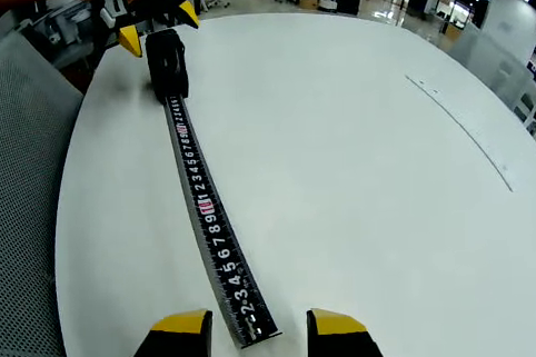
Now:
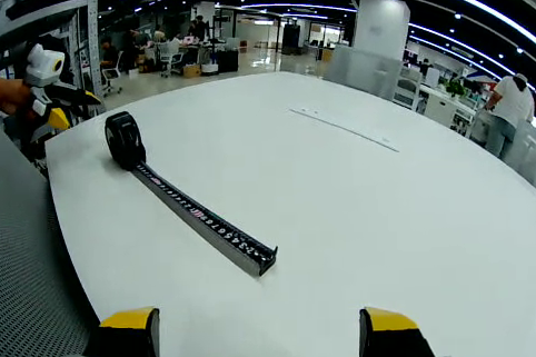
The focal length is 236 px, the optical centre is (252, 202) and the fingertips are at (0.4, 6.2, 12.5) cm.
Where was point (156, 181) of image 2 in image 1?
[183, 130]
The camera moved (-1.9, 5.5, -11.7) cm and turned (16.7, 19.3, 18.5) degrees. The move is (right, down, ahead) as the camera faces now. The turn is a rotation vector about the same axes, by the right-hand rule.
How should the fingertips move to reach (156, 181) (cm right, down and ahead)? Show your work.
In image 1: (183, 130)
Lens distortion: small
Corrected for the turn = (183, 130) rotated by (-16.7, -19.3, -18.5) degrees = (76, 237)
Disparity in x = 76 - 156 = -80 px
Pixels from centre = 76 - 252 = -176 px
Depth = (focal length * move right - pixels from centre * move ahead) / disparity = (236 * (-1.9) - (-176) * (-11.7)) / (-80) = (-448.4 - 2059.2) / (-80) = -2507.6 / (-80) = 31.3 cm
Right of the camera ≈ -13.6 cm
Down from the camera ≈ -2.9 cm
From the fingertips = (right, down, depth) - fingertips = (-13.6, -2.9, 31.3) - (0.4, 6.2, 12.5) = (-14.0, -9.1, 18.8) cm
Is that point where the fingertips would close? no
